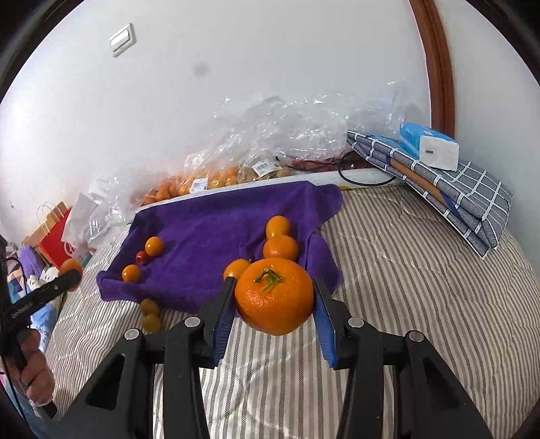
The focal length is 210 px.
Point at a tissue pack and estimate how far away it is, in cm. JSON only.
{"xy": [429, 145], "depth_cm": 26.2}
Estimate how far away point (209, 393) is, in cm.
14.3
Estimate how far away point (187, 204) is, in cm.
38.0
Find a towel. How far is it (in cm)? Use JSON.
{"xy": [216, 223], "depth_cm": 34.8}
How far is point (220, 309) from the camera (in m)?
0.086
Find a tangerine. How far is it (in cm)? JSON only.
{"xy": [274, 295], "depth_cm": 9.7}
